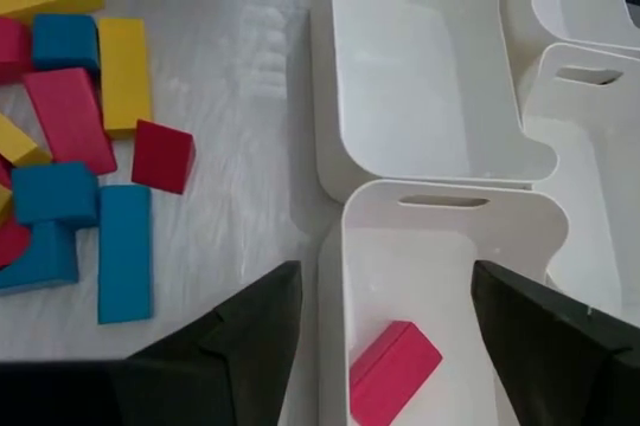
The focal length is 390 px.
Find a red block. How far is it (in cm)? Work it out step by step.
Location: (396, 367)
Endpoints: (362, 354), (412, 396)
Span in pixels = √((412 − 362)² + (396 − 354)²) = 65 px
Actual span ≈ 3.7 cm
Distance = focal length × actual span ÷ span in pixels = 390 × 3.7 ÷ 65 = 22.2 cm
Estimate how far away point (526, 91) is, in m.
0.257
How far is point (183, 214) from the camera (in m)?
0.239
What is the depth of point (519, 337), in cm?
8.2
